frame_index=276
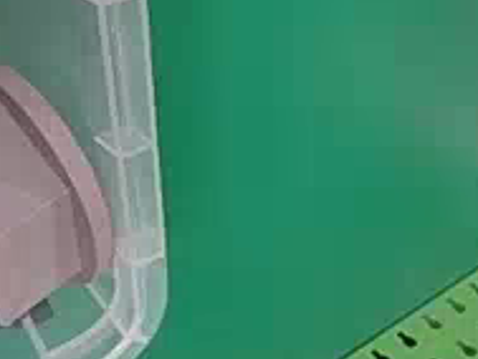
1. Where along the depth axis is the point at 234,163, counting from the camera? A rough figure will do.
16in.
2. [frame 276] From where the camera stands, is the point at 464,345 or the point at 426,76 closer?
The point at 426,76.
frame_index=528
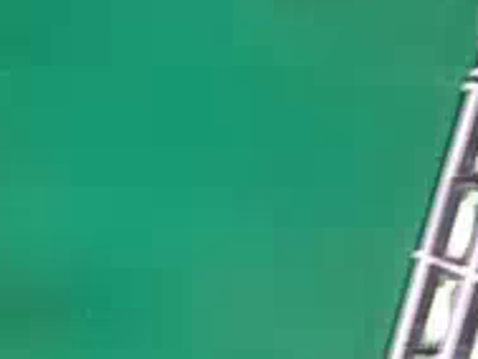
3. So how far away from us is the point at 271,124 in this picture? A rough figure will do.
16in.
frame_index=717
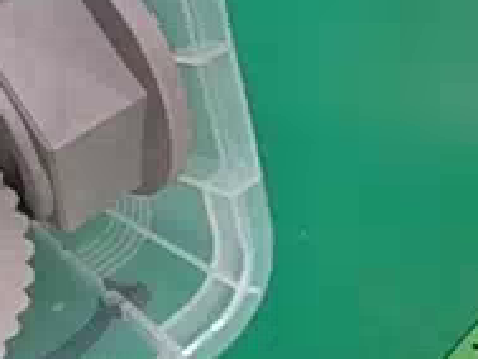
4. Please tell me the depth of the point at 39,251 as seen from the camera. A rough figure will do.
10in.
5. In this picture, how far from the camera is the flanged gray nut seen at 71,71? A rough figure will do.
6in.
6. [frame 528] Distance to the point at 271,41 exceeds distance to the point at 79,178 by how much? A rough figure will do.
3in.
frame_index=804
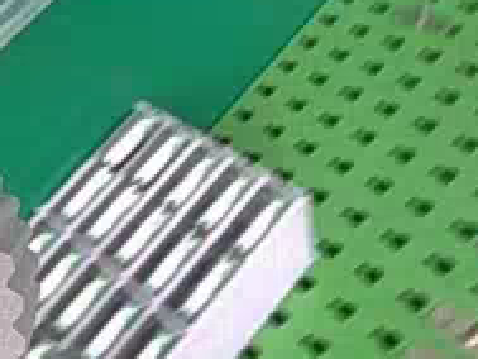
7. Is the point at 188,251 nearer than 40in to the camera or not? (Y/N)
Y.
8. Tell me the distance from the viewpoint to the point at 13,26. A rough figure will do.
11in.
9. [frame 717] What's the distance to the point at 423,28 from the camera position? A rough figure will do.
20in.
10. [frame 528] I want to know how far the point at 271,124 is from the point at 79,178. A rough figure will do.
6in.
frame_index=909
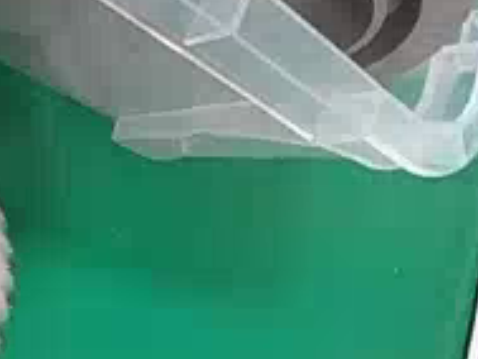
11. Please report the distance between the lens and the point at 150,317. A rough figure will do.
11in.
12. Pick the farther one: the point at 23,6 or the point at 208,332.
The point at 208,332.
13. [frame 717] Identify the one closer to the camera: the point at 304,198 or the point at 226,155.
The point at 226,155.
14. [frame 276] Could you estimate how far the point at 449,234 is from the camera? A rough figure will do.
29in.
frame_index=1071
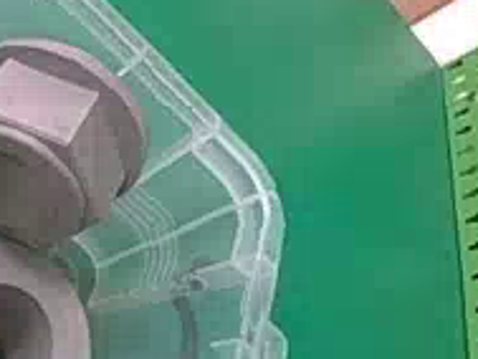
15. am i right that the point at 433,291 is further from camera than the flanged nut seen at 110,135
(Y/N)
Y.
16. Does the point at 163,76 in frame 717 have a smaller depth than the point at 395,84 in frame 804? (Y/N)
Y.
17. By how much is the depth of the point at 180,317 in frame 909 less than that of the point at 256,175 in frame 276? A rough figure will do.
6in.
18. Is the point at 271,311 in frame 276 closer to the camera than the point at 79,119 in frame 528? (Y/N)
N.
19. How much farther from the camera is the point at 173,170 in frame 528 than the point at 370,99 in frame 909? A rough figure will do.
9in.
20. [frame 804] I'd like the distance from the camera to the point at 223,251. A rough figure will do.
20in.
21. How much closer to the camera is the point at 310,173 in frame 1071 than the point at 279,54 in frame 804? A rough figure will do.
8in.
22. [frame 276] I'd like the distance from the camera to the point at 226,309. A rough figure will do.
20in.
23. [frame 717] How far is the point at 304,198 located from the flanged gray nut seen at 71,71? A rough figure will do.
13in.
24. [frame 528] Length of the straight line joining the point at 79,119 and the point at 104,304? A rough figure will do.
5in.
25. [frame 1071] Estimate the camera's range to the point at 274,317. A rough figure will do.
18in.
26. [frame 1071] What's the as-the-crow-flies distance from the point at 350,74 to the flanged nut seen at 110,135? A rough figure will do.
24in.
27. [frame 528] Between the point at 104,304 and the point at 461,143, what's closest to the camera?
The point at 104,304.
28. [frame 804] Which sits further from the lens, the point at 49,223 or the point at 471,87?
The point at 471,87.
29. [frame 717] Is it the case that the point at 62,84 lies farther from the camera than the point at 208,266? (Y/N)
N.
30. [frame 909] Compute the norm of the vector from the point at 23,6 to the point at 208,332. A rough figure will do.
8in.
